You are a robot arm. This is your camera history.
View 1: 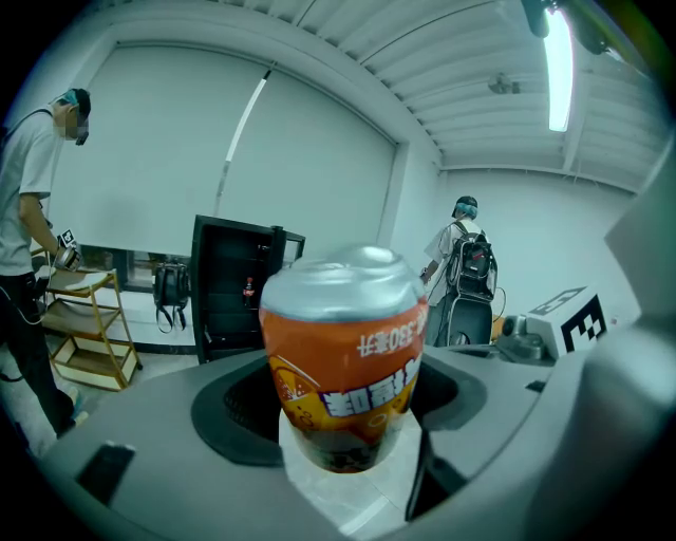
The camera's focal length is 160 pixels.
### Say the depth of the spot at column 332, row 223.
5.1 ft

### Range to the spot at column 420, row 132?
5.3 ft

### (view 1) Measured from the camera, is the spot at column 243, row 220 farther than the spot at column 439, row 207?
no

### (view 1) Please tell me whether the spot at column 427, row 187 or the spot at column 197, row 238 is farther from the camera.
the spot at column 427, row 187

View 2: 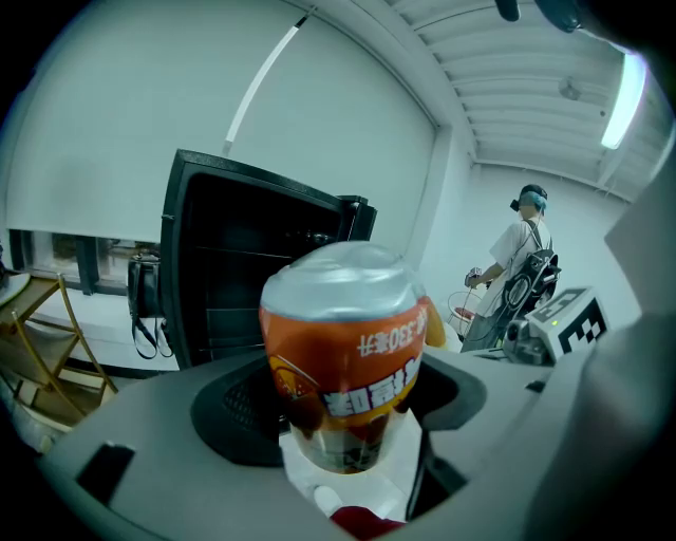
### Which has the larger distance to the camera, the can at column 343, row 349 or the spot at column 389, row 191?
the spot at column 389, row 191

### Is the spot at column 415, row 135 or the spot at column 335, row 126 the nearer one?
the spot at column 335, row 126

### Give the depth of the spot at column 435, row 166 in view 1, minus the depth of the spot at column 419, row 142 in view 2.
2.7 ft

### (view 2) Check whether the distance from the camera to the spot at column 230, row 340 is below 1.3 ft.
no

